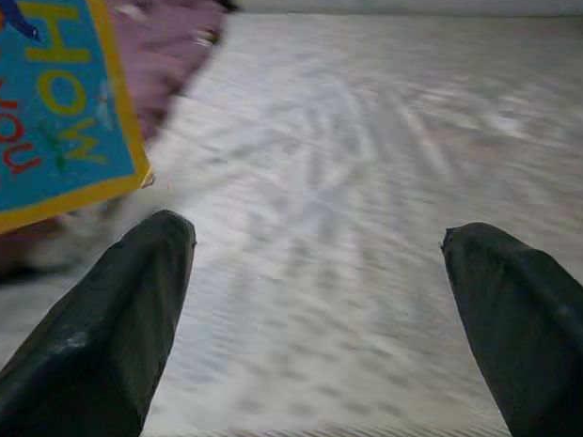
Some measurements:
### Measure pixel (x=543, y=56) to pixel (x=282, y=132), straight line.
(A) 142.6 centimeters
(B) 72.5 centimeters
B

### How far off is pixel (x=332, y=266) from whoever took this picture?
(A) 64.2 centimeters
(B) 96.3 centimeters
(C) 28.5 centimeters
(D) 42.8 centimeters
C

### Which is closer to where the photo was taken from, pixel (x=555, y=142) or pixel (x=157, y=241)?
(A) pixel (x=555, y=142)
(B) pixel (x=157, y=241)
B

